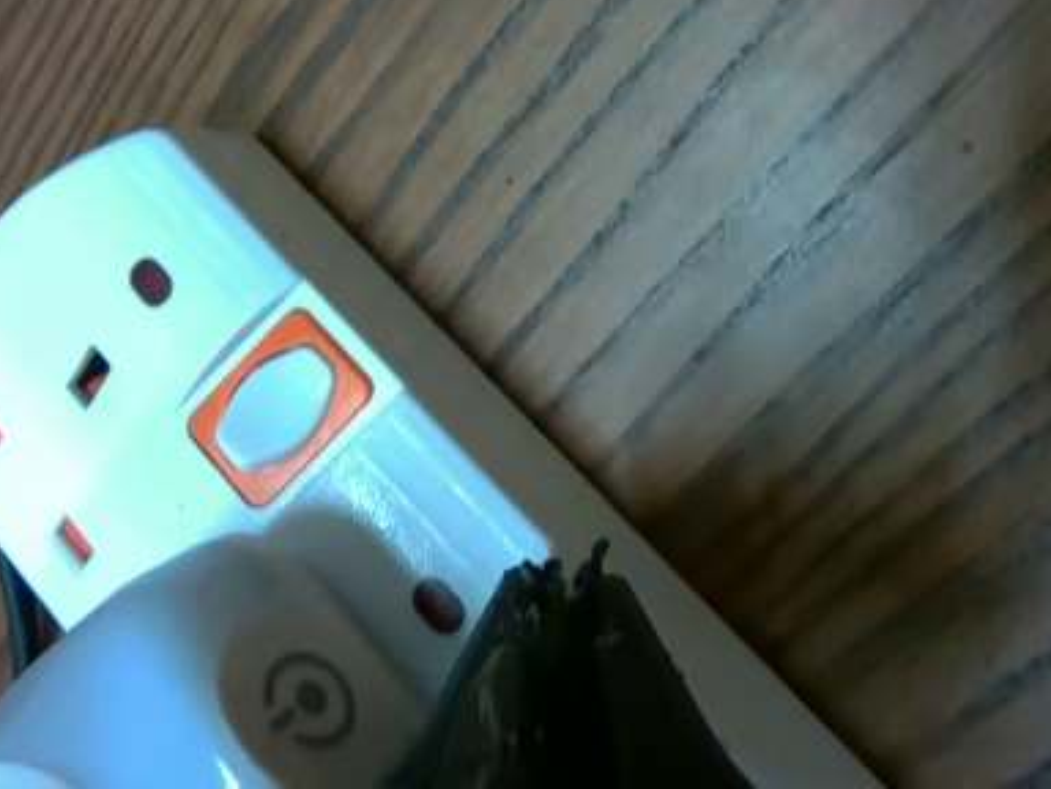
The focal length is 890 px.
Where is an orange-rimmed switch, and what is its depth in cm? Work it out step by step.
Pixel: (296, 390)
Endpoints: (220, 467), (338, 349)
Size in the image = sqrt((338 - 220)^2 + (467 - 349)^2) = 167 px
Actual size ≈ 2.1 cm
Distance from the camera = focal length * actual size / size in the image = 890 * 2.1 / 167 = 11.2 cm
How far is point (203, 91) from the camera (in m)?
0.136
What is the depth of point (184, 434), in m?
0.111
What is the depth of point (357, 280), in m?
0.119
